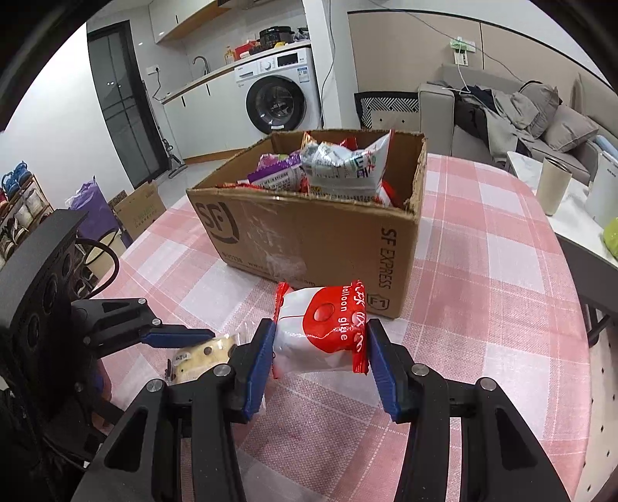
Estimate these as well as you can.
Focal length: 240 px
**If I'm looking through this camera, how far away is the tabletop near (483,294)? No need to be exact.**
about 0.21 m

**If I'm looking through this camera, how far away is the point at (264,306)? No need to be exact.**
about 0.25 m

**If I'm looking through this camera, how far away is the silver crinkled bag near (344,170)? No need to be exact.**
about 0.19 m

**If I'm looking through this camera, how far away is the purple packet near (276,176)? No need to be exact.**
about 0.26 m

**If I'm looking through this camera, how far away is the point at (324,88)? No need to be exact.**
about 1.55 m

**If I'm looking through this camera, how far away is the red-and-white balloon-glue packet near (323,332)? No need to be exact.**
about 0.11 m

